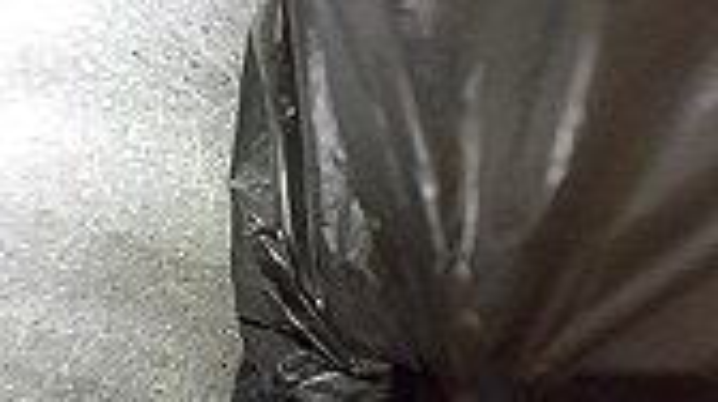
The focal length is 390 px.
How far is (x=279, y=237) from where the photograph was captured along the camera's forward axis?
0.15 meters

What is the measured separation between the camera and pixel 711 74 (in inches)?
3.73

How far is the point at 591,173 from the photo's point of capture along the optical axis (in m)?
0.11

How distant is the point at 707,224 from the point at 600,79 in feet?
0.16

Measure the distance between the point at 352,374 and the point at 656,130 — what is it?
0.400ft

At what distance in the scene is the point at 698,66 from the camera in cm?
9.5

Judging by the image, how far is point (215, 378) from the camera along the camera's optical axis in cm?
17.7

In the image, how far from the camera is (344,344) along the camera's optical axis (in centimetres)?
14.0

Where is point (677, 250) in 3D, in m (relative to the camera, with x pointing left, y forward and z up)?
(-0.089, 0.109, -0.014)

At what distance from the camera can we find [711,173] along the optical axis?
0.328ft

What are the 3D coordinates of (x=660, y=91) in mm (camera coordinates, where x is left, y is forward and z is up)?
(-77, 99, 28)

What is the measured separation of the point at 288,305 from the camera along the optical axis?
14.8 cm

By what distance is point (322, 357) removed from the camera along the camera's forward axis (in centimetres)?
14.5

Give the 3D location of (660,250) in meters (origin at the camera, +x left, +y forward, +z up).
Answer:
(-0.084, 0.109, -0.014)
